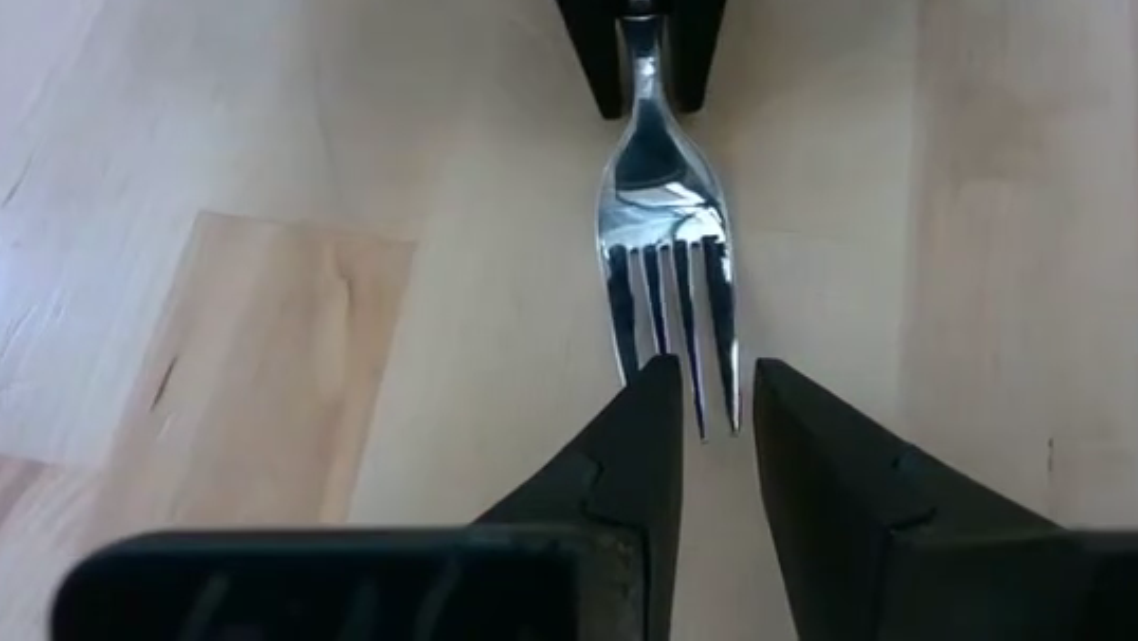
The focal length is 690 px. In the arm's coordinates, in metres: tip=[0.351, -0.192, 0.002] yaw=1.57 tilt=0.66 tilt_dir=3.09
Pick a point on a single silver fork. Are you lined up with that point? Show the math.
Single silver fork: at (658, 218)
Where the gripper would land if it went straight down: (713, 392)
Offset right in the image ≈ -0.010 m
Offset up in the image ≈ 0.029 m
Image right, in the arm's axes = (cos(yaw), sin(yaw)) = (cos(1.57), sin(1.57)) = (0.001, 1.000)
Image up, in the arm's axes = (-sin(yaw), cos(yaw)) = (-1.000, 0.001)
Move = offset right * image right + offset up * image up = -0.010 * (0.001, 1.000) + 0.029 * (-1.000, 0.001) = (-0.029, -0.010) m
Target = tip + move = (0.351, -0.192) + (-0.029, -0.010) = (0.322, -0.202) m
Length of the move = sqrt((-0.029)^2 + (-0.010)^2) = 0.031 m
Lined up (within 0.02 m)? 0.031 >= 0.02, so no
